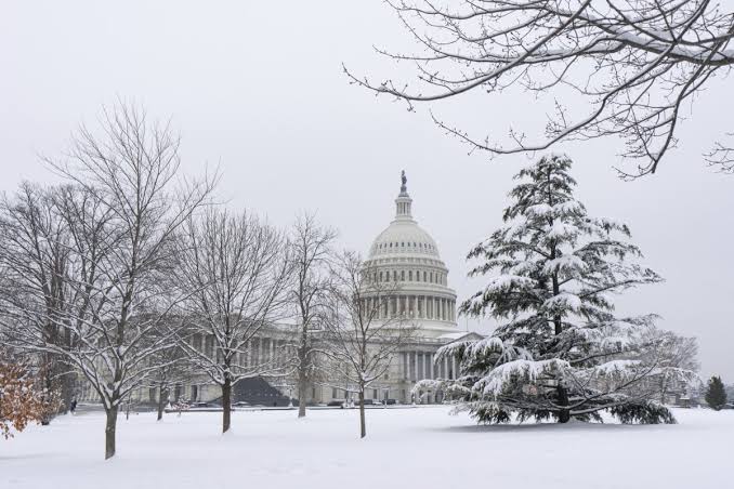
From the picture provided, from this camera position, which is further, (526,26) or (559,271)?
(559,271)

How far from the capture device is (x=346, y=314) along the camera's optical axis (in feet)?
106

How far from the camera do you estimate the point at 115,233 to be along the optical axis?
19.4m

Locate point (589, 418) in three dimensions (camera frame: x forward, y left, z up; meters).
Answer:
(26.08, -8.88, -6.94)

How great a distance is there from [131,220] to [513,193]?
1646 centimetres

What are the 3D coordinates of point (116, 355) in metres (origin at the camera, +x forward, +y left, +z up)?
(15.77, 6.05, -2.68)

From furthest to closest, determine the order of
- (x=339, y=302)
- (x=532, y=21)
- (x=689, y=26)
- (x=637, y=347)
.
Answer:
(x=339, y=302) > (x=637, y=347) > (x=532, y=21) > (x=689, y=26)

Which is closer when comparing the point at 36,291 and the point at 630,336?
the point at 36,291

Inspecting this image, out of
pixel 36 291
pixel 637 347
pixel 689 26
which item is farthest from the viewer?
pixel 637 347

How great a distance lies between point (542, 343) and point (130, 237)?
15894mm

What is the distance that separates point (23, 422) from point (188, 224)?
10163 mm

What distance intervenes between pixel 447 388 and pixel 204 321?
973cm

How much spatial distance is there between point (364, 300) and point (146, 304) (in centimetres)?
1095

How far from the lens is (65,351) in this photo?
14.9 metres

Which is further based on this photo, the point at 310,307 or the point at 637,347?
the point at 310,307

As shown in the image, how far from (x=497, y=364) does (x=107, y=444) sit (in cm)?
1406

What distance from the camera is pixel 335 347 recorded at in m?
34.8

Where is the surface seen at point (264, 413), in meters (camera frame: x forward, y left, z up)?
(51.22, 8.02, -13.28)

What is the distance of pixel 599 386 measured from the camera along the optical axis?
26531 mm

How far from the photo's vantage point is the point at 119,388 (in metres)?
16.1

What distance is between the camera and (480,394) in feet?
78.0

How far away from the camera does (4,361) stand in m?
19.5

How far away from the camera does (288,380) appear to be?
5719 centimetres
